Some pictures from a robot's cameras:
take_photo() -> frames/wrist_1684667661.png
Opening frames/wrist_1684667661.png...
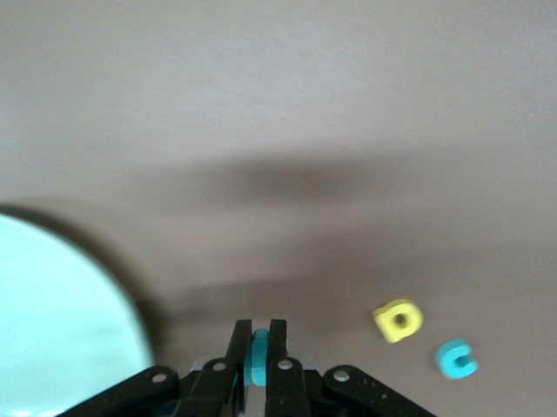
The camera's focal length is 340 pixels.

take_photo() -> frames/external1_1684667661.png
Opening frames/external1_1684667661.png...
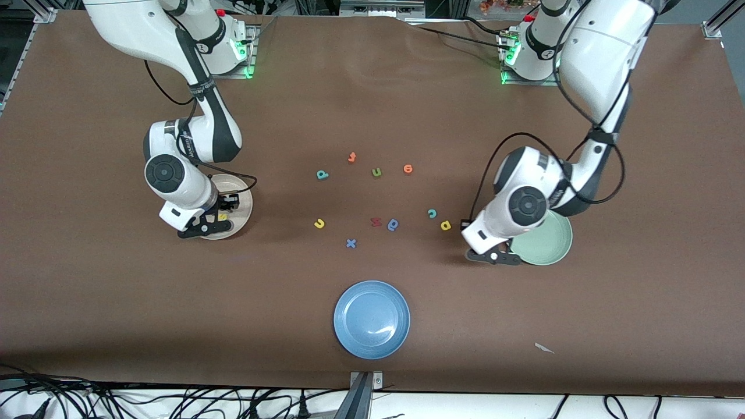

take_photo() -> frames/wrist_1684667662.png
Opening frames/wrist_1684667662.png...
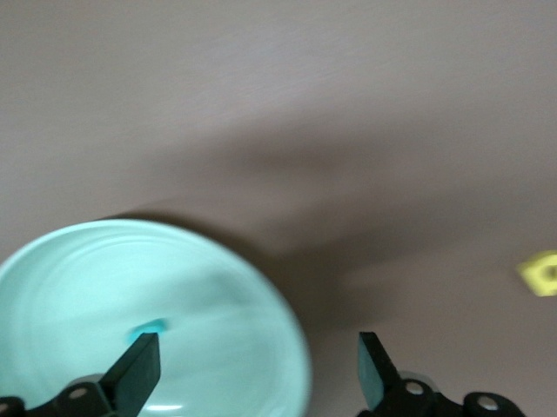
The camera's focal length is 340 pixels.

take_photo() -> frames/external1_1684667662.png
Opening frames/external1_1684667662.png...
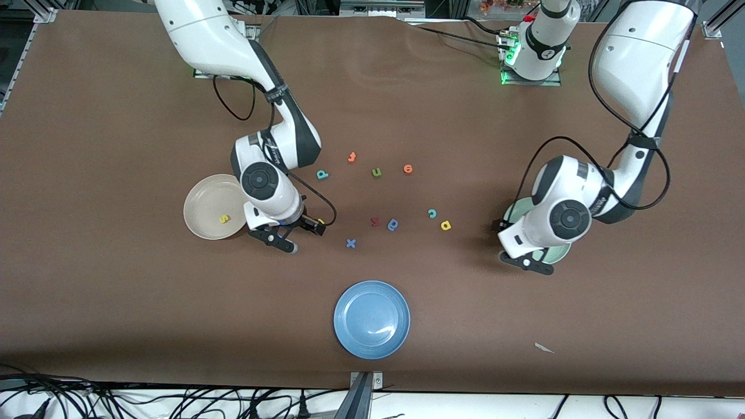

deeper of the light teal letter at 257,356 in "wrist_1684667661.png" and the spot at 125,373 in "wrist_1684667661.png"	The spot at 125,373 in "wrist_1684667661.png"
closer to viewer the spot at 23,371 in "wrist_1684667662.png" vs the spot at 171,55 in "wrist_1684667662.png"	The spot at 171,55 in "wrist_1684667662.png"
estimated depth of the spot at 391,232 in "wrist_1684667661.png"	20.8 centimeters
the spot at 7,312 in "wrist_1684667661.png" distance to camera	20.9 centimeters
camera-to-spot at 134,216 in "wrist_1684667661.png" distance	20.3 centimeters
